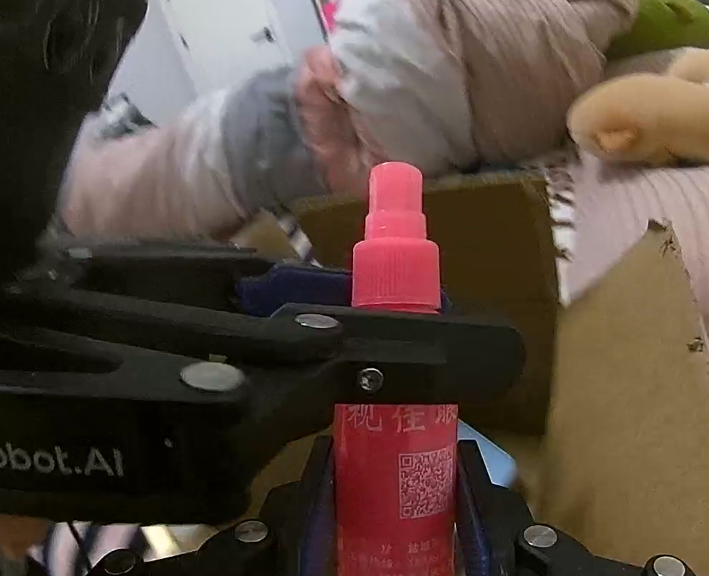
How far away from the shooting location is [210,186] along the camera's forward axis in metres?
0.706

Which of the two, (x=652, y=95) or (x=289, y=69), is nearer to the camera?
(x=652, y=95)

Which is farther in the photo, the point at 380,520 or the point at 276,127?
the point at 276,127

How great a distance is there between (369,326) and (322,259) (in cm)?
13.8

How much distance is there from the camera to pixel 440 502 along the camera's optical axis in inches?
3.61

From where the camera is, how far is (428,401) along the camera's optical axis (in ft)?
0.263

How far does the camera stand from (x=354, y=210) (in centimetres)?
20.2

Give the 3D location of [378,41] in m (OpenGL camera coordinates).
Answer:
(0.025, 0.331, -0.523)

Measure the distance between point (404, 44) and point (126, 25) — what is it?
1.594 ft

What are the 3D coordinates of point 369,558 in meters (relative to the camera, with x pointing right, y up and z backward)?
(0.003, -0.063, -0.089)

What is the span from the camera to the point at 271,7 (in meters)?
2.743

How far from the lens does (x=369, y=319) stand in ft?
0.268

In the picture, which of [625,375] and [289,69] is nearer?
[625,375]

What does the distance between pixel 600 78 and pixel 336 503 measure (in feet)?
2.049

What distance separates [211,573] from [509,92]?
611mm

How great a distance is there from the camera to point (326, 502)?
8.9 centimetres

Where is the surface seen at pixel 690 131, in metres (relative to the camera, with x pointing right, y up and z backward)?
(0.302, 0.157, -0.300)

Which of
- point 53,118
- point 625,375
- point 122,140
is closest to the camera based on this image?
point 53,118

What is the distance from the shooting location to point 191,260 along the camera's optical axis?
117mm

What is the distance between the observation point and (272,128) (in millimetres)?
656

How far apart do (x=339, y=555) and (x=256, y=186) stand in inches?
26.20

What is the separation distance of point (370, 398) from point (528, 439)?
0.219 m

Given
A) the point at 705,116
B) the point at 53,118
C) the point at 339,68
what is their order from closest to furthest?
the point at 53,118
the point at 705,116
the point at 339,68
